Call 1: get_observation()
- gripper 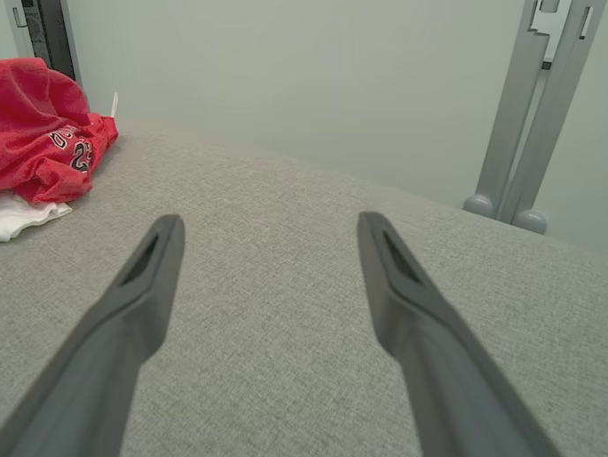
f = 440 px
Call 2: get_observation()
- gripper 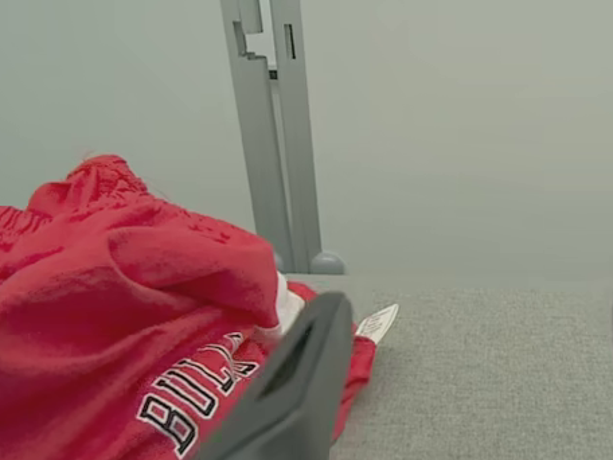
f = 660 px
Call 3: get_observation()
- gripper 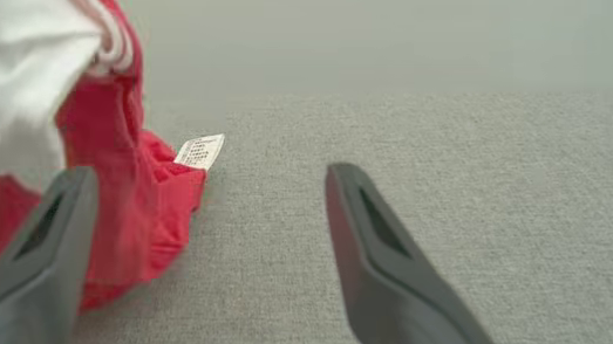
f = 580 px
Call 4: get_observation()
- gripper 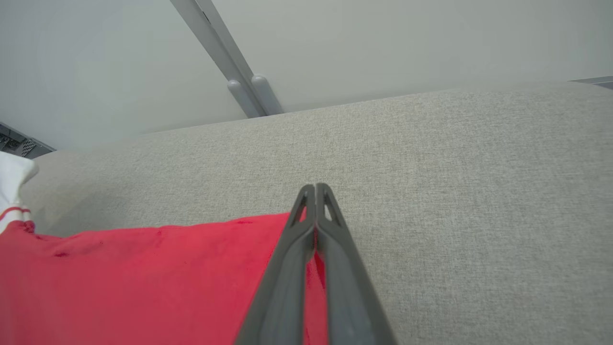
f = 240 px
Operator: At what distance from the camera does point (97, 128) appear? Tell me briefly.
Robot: Close to 83.5 centimetres.
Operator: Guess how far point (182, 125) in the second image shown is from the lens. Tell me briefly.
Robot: 80.2 centimetres.
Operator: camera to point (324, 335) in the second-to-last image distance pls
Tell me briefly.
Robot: Somewhere near 24.4 centimetres.
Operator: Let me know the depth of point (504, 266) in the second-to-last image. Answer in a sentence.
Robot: I'd estimate 28.6 centimetres.
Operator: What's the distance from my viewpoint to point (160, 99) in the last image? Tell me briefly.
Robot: 68.7 centimetres from the camera.
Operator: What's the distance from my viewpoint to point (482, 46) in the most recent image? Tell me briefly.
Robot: Close to 46.3 centimetres.
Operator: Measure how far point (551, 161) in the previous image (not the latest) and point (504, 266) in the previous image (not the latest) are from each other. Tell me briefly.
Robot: Approximately 10.7 centimetres.
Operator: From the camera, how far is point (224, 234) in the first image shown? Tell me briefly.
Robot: Around 30.9 centimetres.
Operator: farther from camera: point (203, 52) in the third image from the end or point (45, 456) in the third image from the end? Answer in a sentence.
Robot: It would be point (203, 52) in the third image from the end.
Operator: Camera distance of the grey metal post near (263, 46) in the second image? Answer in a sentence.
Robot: The grey metal post near (263, 46) in the second image sits about 74.5 centimetres away.
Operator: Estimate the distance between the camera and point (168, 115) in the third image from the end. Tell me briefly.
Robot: Around 80.0 centimetres.
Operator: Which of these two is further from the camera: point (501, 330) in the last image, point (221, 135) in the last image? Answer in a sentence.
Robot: Point (221, 135) in the last image is further away.
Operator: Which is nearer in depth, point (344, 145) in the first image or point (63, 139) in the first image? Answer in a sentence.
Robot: Point (63, 139) in the first image is closest.
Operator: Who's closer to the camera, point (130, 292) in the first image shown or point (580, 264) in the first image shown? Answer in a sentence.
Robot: That's point (130, 292) in the first image shown.
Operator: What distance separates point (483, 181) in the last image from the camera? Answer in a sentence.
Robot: Its depth is about 19.2 centimetres.
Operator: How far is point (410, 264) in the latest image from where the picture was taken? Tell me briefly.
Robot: Close to 17.3 centimetres.
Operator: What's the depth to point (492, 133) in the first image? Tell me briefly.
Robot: Close to 62.8 centimetres.
